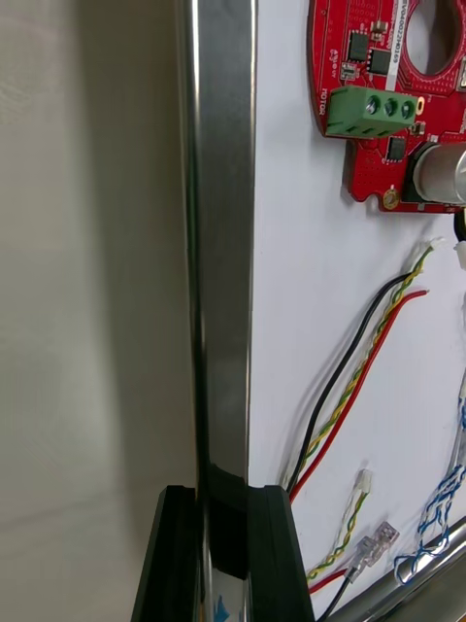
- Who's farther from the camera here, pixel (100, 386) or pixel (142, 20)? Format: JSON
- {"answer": "pixel (100, 386)"}
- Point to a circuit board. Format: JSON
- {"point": [389, 98]}
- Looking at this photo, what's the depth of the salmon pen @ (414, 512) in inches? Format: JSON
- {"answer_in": null}
